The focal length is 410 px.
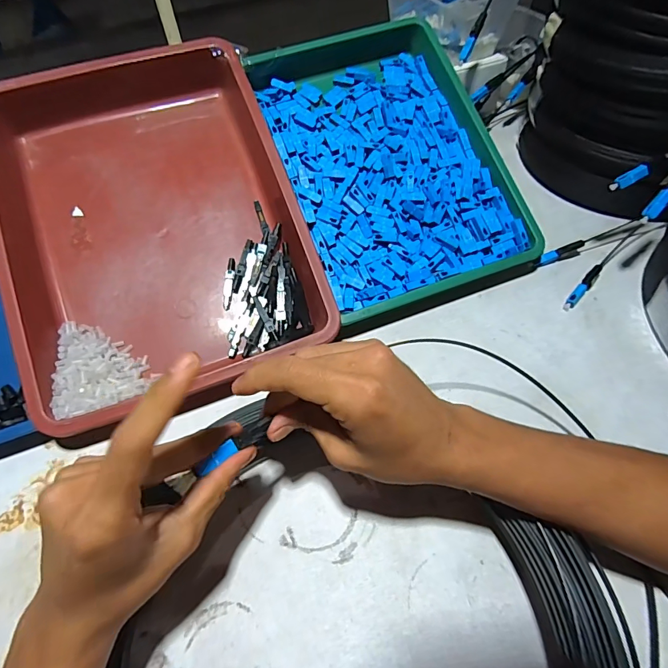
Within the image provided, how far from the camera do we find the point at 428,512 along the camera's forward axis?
315mm

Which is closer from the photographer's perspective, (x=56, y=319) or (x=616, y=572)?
(x=616, y=572)

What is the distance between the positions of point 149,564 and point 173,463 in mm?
49

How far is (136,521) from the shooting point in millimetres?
188

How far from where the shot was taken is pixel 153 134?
17.75 inches

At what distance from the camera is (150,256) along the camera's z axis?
0.413 meters

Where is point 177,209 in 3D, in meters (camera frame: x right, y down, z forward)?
(-0.166, -0.133, 0.431)

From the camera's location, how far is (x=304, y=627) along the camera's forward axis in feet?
0.905

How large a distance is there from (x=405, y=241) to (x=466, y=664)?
34.4 centimetres

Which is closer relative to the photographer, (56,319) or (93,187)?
(56,319)

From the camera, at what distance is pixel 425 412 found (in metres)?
0.233

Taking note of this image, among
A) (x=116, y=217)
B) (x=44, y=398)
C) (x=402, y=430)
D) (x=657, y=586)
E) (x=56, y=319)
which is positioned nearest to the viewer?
(x=402, y=430)

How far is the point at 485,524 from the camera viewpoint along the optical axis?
0.305 meters

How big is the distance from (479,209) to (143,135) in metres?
0.377

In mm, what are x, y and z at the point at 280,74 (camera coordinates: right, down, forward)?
(-62, -296, 463)

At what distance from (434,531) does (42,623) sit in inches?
9.42

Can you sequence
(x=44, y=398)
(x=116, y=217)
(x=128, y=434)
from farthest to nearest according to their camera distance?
(x=116, y=217) > (x=44, y=398) > (x=128, y=434)

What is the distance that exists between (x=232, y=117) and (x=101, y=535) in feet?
1.405

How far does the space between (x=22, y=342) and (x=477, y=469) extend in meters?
0.360

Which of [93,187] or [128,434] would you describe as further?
[93,187]

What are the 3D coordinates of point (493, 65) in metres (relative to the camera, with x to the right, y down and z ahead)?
(0.206, -0.349, 0.536)

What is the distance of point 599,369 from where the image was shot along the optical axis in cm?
37.2

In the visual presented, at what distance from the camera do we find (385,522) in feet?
1.022
